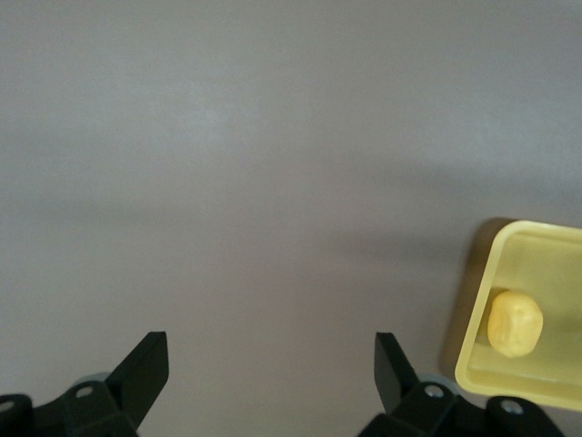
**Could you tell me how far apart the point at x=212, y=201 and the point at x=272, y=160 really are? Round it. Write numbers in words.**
Ten centimetres

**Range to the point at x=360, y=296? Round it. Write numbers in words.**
Fifty-one centimetres

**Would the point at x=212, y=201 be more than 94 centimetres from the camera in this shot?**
Nope

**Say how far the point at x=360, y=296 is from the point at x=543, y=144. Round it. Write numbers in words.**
Thirty-one centimetres

